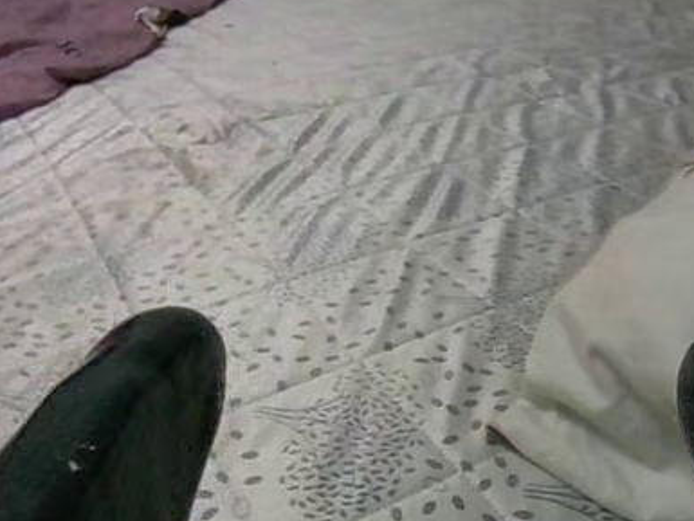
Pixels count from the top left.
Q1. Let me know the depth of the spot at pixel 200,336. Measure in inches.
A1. 3.8 inches

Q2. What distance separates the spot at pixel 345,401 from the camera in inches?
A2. 15.8 inches

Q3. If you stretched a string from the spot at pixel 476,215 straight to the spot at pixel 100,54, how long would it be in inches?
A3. 23.6 inches

